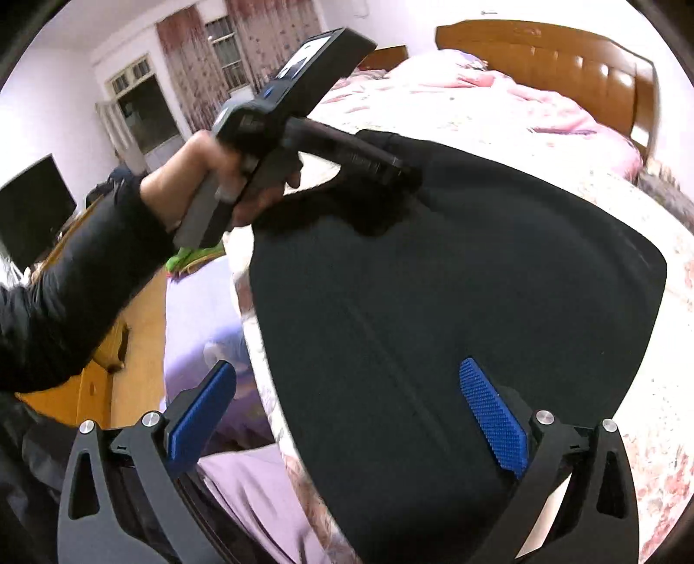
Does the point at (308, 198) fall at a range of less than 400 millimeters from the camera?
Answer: Yep.
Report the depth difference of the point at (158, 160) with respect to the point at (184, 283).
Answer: 2359 millimeters.
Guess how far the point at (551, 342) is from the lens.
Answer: 113 millimeters.
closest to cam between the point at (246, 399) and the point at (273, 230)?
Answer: The point at (273, 230).
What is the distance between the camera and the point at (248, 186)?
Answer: 173 millimeters.
